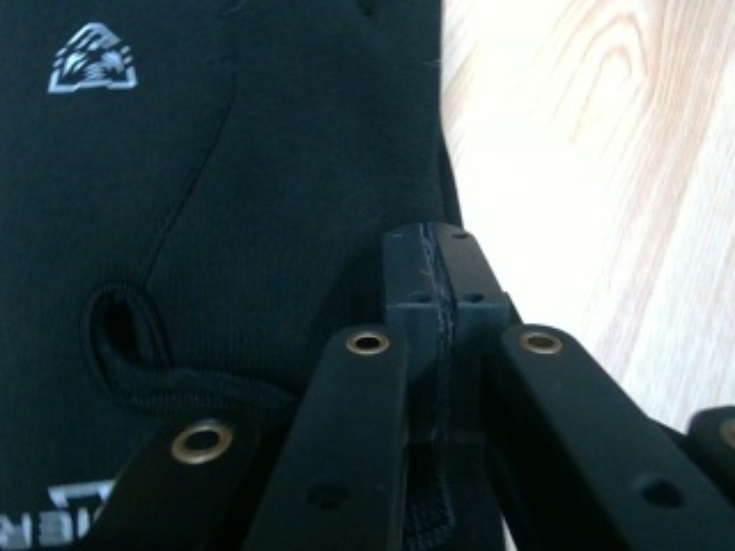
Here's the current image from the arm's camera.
1. How much is the distance from the surface at (x=49, y=180) to the surface at (x=74, y=122) (m)?
0.013 meters
2. How far apart are the surface at (x=276, y=455) and the surface at (x=143, y=148) in real space, point to point (m)?
0.072 meters
3. Distance from camera to the surface at (x=522, y=102): does it exceed 0.2 meters? Return a boolean.
false
4. I need to know which is nearer the camera, the surface at (x=276, y=455) or the surface at (x=74, y=122).
the surface at (x=276, y=455)
5. In the actual world, the surface at (x=522, y=102) is how far from the surface at (x=692, y=315) (m)?
0.077 meters
6. Depth of the surface at (x=692, y=315) from the viewer (m)?
0.133 meters
7. Which is at less depth: the surface at (x=329, y=354) or the surface at (x=143, y=148)?
the surface at (x=329, y=354)
8. Depth to the surface at (x=49, y=180), please. In m, please.
0.099 meters
